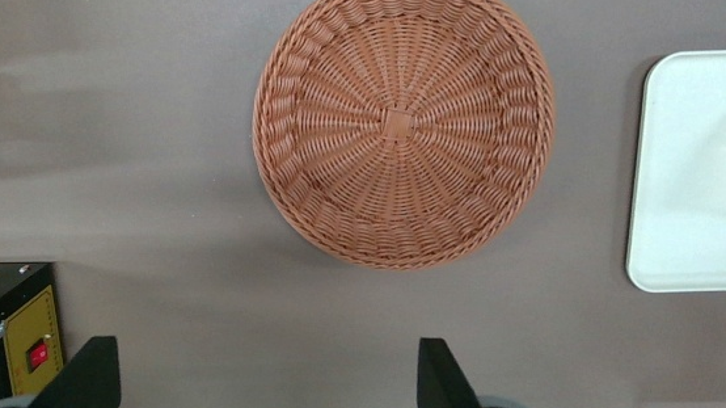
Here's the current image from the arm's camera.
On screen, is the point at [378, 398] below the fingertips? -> yes
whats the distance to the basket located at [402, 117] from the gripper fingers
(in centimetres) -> 41 cm
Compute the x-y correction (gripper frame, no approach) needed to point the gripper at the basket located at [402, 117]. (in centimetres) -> 11 cm right; 6 cm up
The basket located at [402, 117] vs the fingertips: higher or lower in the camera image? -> higher
